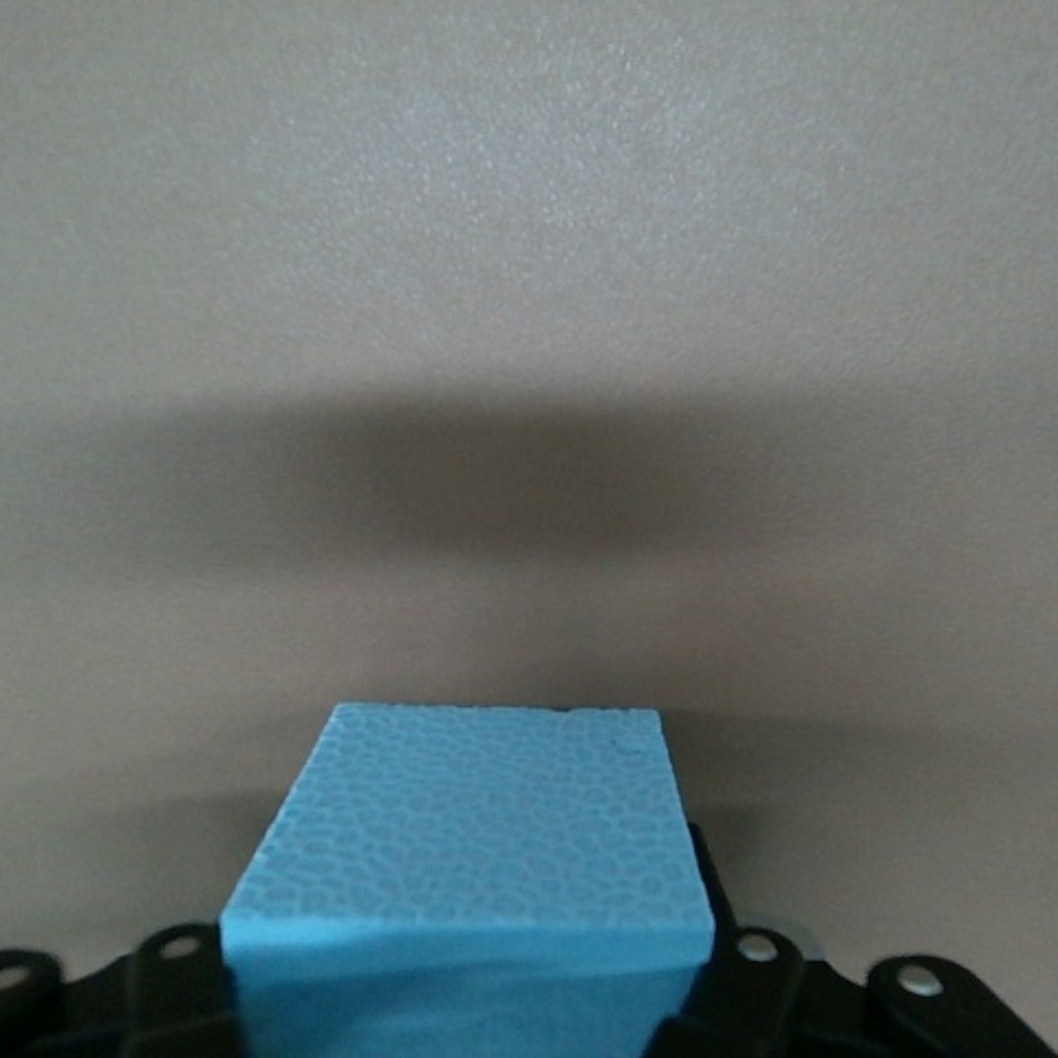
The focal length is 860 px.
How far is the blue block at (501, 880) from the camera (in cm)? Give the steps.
True size ~ 6.0 cm
Edge pixels: (241, 880), (699, 880)
Size in the image = 699 - 241 = 458 px
Depth = focal length * true size / size in the image = 860 * 6.0 / 458 = 11.3 cm
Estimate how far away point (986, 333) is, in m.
0.14
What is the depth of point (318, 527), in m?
0.14
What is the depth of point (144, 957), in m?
0.11
